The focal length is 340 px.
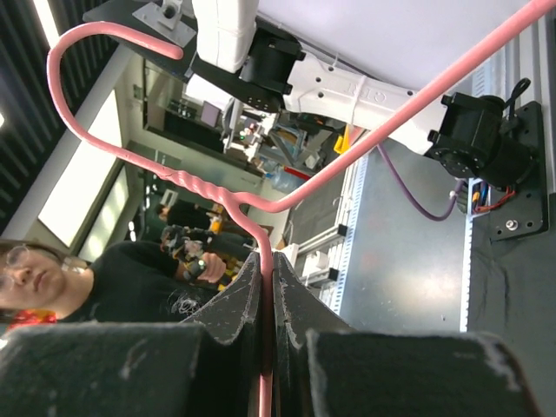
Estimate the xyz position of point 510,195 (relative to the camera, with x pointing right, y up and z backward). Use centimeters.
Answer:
(30.6, 2.1, -44.2)

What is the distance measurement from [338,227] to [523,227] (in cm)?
48.6

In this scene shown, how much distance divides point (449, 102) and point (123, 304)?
0.839 meters

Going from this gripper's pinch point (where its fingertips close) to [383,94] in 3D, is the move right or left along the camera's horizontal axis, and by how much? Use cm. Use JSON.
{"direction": "right", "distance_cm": 13.5}

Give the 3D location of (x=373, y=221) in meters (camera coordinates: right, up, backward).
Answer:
(0.221, -0.024, -0.781)

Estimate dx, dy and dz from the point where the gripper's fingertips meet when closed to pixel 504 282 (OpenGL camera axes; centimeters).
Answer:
(28.4, -6.8, -26.8)

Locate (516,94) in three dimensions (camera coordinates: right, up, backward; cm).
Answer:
(32.1, 15.8, -45.3)

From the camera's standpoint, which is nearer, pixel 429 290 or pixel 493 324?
pixel 493 324

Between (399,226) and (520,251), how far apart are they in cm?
27.2

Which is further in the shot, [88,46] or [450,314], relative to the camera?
[88,46]

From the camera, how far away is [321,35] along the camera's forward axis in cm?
70.4

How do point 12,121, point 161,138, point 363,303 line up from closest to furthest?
point 363,303 < point 12,121 < point 161,138

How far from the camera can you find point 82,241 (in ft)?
15.153

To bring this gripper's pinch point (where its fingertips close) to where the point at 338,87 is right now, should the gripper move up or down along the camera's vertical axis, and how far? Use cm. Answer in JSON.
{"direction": "up", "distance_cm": 17.4}

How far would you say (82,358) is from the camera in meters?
0.032

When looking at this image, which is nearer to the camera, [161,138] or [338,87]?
[338,87]

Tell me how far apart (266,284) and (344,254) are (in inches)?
29.93

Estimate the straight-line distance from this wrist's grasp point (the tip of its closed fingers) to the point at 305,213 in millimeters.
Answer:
3659

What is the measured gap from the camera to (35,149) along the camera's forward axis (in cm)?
355.4

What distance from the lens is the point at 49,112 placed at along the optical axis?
11.799 feet

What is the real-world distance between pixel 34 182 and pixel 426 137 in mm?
4311

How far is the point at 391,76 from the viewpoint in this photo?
2.467 feet

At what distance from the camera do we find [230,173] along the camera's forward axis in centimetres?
563.3

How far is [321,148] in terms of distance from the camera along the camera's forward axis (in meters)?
3.962

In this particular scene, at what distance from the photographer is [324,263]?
93.3 cm

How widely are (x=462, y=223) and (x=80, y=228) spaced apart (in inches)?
204.22

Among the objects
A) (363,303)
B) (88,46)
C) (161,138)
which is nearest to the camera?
(363,303)
